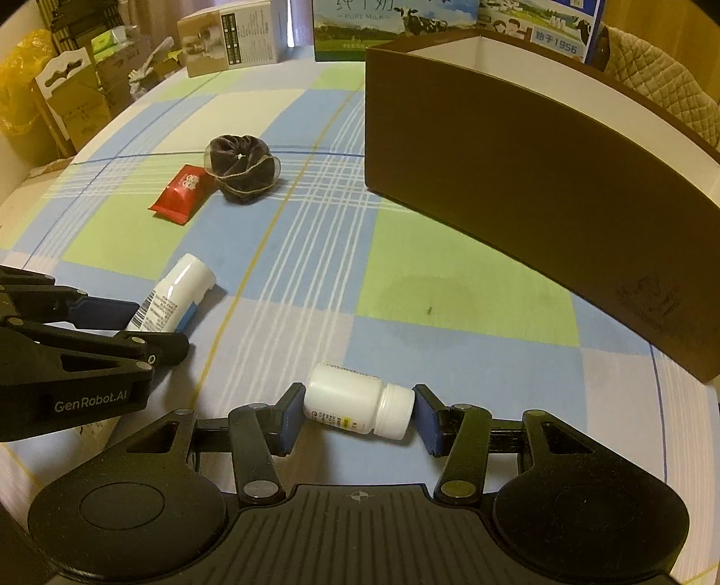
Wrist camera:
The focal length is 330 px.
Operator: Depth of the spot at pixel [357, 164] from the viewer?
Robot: approximately 11.3 inches
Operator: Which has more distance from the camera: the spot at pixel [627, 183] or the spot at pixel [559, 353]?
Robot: the spot at pixel [559, 353]
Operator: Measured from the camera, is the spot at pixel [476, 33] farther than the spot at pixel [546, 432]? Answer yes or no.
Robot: yes
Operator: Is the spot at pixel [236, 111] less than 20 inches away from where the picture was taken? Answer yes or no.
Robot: yes
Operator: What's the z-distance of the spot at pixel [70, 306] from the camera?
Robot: approximately 5.2 inches
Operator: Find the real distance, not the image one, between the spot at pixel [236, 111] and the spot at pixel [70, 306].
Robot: approximately 13.7 inches
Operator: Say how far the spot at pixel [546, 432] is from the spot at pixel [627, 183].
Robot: approximately 5.8 inches
